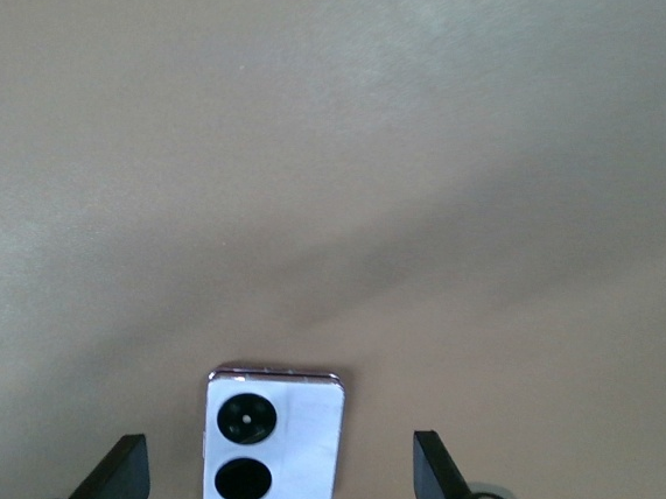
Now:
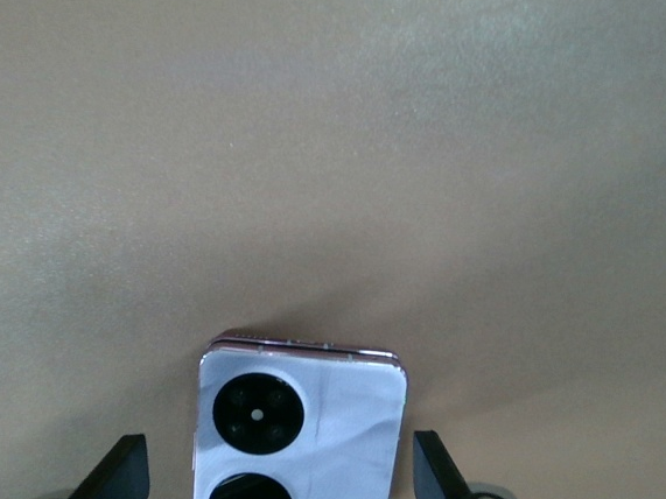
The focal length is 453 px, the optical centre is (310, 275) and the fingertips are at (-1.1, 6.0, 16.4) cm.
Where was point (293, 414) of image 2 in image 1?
[270, 418]
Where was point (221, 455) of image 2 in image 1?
[222, 446]
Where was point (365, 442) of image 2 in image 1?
[317, 433]
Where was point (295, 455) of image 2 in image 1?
[272, 444]
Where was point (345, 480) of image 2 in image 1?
[305, 459]
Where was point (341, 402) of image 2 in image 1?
[301, 409]
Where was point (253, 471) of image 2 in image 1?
[244, 456]
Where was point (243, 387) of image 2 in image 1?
[236, 402]
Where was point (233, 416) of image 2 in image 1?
[230, 421]
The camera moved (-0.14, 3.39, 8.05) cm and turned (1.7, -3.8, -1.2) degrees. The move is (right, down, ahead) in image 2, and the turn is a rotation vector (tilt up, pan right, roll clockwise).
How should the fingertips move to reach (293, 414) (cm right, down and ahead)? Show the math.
Match in image 1: (270, 418)
Lens distortion: small
Without the rotation = (270, 418) rotated by (-1.7, 3.8, 1.2) degrees = (297, 432)
Parallax in y = 432 - 414 = 18 px
Pixels from centre = 432 - 275 = 157 px
Depth = (focal length · move down - pixels from centre · move ahead) / parallax = (453 · 3.39 - 157 · 8.05) / 18 = (1535.67 - 1263.85) / 18 = 271.82 / 18 = 15.1 cm
Right of the camera = (x - centre x) · depth / focal length = (293 - 310) · 15.1 / 453 = -0.6 cm
Down from the camera = (y - centre y) · depth / focal length = (414 - 275) · 15.1 / 453 = 4.6 cm
Offset = (right, down, depth) - fingertips = (-0.6, 4.6, 15.1) - (-1.1, 6.0, 16.4) = (0.5, -1.4, -1.3) cm
Between the fingers? maybe
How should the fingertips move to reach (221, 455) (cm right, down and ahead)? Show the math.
Match in image 1: (222, 446)
Lens distortion: small
Without the rotation = (222, 446) rotated by (-1.7, 3.8, 1.2) degrees = (248, 458)
Parallax in x = 248 - 221 = 27 px
Pixels from centre = 248 - 310 = -62 px
Depth = (focal length · move right - pixels from centre · move ahead) / parallax = (453 · (-0.14) - (-62) · 8.05) / 27 = (-63.42 - (-499.1)) / 27 = 435.68 / 27 = 16.1 cm
Right of the camera = (x - centre x) · depth / focal length = (221 - 310) · 16.1 / 453 = -3.2 cm
Down from the camera = (y - centre y) · depth / focal length = (455 - 275) · 16.1 / 453 = 6.4 cm
Offset = (right, down, depth) - fingertips = (-3.2, 6.4, 16.1) - (-1.1, 6.0, 16.4) = (-2.1, 0.4, -0.3) cm
Between the fingers? maybe
